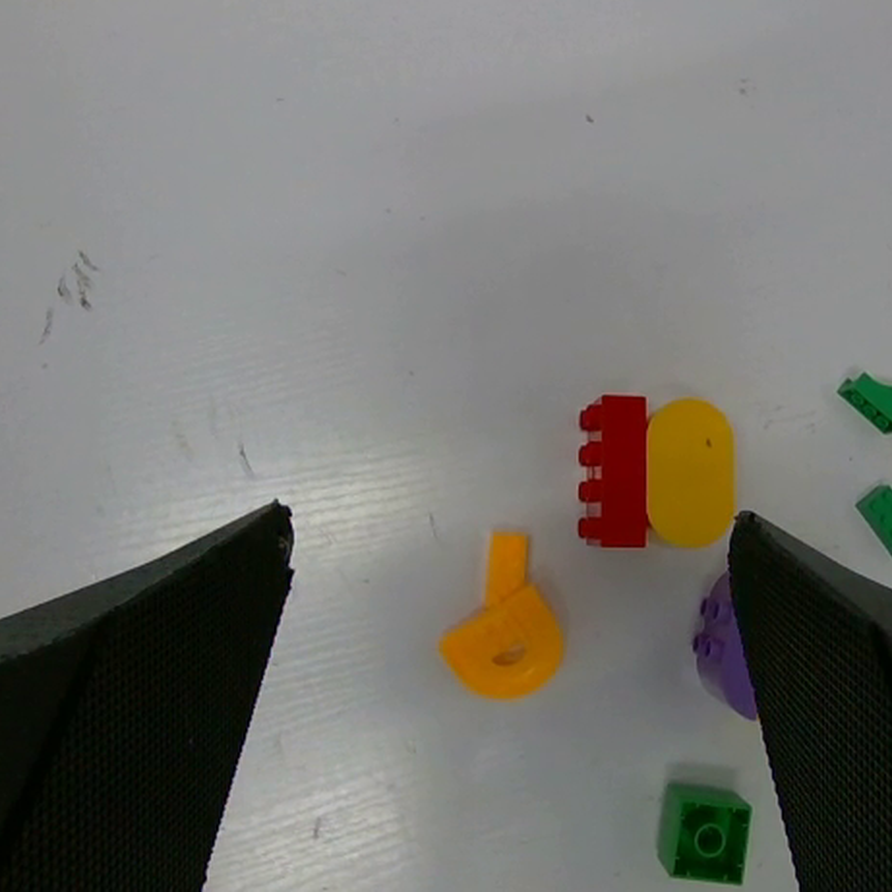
If the gripper moved left, as seen from its wrist camera, would that carry it toward the purple lego brick at (718, 645)?
A) no
B) yes

A

Which thirds line could the purple lego brick at (718, 645) reach without crossing the centre of the frame: left or right?
A) left
B) right

B

